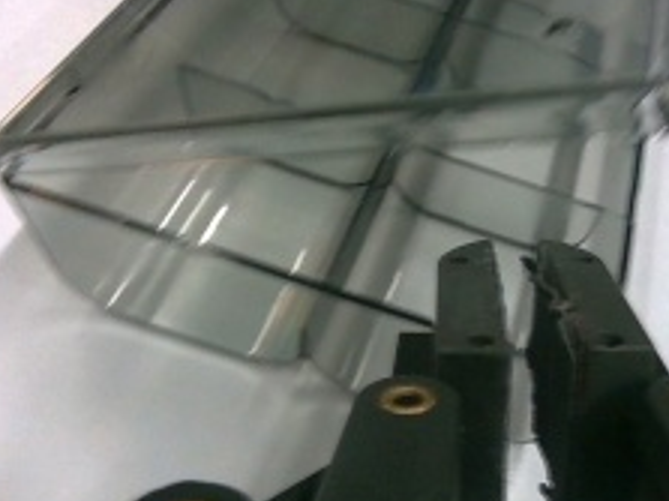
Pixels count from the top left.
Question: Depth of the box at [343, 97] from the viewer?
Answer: 0.22 meters

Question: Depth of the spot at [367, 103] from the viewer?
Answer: 0.21 meters

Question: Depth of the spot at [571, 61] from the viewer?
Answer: 0.23 meters

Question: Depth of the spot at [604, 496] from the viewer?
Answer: 0.07 meters

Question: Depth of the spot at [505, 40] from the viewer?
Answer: 0.24 meters

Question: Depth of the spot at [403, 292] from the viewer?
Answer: 0.18 meters

